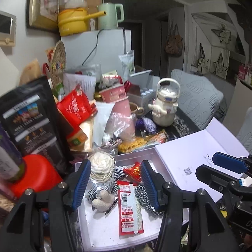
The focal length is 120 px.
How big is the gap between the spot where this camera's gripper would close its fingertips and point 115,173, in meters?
0.160

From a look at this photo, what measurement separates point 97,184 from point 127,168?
0.101 meters

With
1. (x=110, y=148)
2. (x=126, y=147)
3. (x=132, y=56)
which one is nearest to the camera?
(x=110, y=148)

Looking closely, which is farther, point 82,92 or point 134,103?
point 134,103

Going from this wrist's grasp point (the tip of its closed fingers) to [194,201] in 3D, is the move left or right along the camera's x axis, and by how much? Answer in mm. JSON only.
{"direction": "right", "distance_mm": 62}

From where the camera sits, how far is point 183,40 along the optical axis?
4.664ft

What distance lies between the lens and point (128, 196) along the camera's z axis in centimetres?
24.5

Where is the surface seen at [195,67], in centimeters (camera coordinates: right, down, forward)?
(115.0, -95.5, 153.0)

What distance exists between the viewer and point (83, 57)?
2.358ft

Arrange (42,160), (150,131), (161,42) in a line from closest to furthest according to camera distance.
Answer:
(42,160), (150,131), (161,42)

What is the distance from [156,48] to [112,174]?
3.333 m

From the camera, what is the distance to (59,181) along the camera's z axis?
18.5 centimetres

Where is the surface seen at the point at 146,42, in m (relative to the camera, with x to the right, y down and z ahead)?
(0.683, -2.498, 2.867)

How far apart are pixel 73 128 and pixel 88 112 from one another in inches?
3.95

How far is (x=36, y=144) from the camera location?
0.199m

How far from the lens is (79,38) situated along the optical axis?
0.622 m

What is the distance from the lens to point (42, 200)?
5.5cm

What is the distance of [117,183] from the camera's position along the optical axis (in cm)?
26.3

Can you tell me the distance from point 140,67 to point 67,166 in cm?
95.8

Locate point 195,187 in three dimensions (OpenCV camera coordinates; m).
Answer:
(0.165, 0.138, 0.216)

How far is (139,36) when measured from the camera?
287.0 cm

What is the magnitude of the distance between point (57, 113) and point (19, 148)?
11.4cm

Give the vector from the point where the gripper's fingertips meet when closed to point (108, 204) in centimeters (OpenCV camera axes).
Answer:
(-2.2, 13.1, 8.9)

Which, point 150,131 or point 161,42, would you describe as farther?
point 161,42

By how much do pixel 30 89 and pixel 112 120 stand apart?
22.0 cm

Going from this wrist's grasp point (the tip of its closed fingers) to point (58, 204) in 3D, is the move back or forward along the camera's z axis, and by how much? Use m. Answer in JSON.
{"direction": "back", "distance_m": 0.077}
